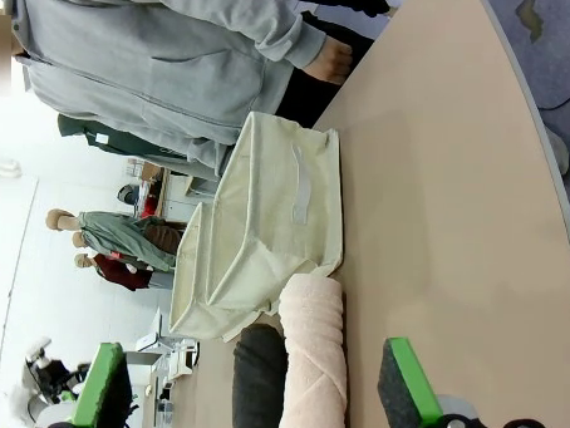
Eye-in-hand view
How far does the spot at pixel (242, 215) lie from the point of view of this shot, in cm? 75.1
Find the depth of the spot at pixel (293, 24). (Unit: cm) 67.1
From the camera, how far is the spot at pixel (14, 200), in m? 4.460
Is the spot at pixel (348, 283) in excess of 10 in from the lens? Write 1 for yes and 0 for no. 1
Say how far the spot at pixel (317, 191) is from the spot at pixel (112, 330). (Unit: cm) 451.1
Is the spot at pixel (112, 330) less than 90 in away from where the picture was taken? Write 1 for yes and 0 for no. 0
